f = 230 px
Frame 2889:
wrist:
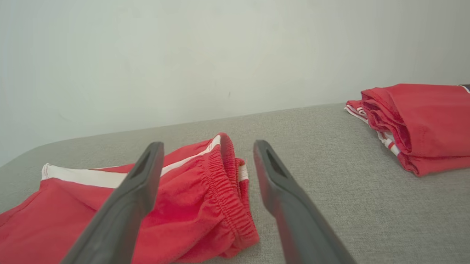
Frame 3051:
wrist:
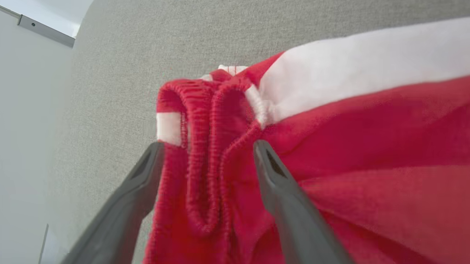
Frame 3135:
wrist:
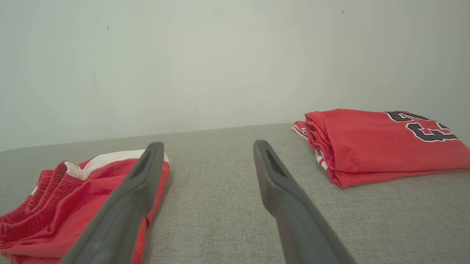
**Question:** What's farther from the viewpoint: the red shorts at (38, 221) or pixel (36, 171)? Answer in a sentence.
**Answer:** Measured from the camera, the farther of the red shorts at (38, 221) and pixel (36, 171) is pixel (36, 171).

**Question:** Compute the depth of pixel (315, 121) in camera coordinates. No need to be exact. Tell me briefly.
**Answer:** In camera coordinates, pixel (315, 121) has a depth of 375 mm.

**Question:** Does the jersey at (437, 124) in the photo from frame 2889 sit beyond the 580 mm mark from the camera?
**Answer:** No

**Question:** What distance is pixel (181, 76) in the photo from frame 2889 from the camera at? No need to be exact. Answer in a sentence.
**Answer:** Pixel (181, 76) in the photo from frame 2889 is at a depth of 624 mm.

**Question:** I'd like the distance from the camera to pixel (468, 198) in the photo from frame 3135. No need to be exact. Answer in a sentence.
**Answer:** The z-distance from the camera to pixel (468, 198) in the photo from frame 3135 is 259 mm.

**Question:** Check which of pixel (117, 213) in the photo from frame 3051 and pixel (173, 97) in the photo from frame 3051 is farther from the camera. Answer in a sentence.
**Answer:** Of pixel (117, 213) in the photo from frame 3051 and pixel (173, 97) in the photo from frame 3051, the camera is farther from pixel (173, 97) in the photo from frame 3051.

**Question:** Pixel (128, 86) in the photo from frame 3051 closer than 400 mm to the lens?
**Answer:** Yes

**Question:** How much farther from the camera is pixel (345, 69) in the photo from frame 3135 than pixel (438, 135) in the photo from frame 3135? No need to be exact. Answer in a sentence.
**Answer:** Relative to pixel (438, 135) in the photo from frame 3135, pixel (345, 69) in the photo from frame 3135 is further back by 274 mm.

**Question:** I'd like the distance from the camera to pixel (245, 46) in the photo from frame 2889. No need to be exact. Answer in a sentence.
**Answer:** Pixel (245, 46) in the photo from frame 2889 appears at a camera distance of 579 mm.

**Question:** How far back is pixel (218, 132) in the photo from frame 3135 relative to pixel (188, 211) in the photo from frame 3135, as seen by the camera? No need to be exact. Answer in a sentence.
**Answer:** Compared with pixel (188, 211) in the photo from frame 3135, pixel (218, 132) in the photo from frame 3135 is farther from the lens by 218 mm.

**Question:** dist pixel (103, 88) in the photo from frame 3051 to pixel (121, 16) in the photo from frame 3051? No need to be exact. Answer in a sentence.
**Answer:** From pixel (103, 88) in the photo from frame 3051 to pixel (121, 16) in the photo from frame 3051 it is 113 mm.

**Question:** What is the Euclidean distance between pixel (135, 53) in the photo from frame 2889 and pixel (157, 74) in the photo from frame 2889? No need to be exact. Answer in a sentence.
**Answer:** The direct distance between pixel (135, 53) in the photo from frame 2889 and pixel (157, 74) in the photo from frame 2889 works out to 79 mm.

